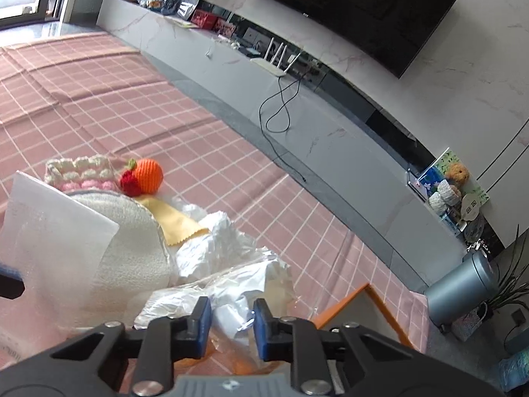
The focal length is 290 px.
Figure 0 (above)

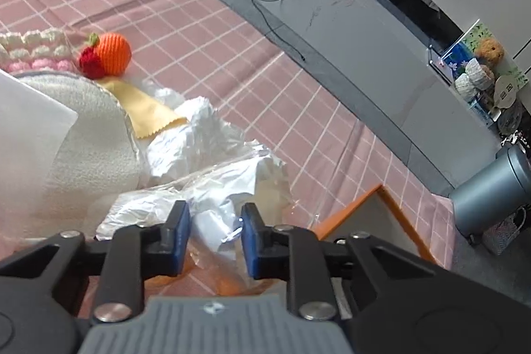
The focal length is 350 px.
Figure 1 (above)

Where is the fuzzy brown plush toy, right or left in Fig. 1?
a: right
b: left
a
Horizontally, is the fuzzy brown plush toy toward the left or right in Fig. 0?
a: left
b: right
b
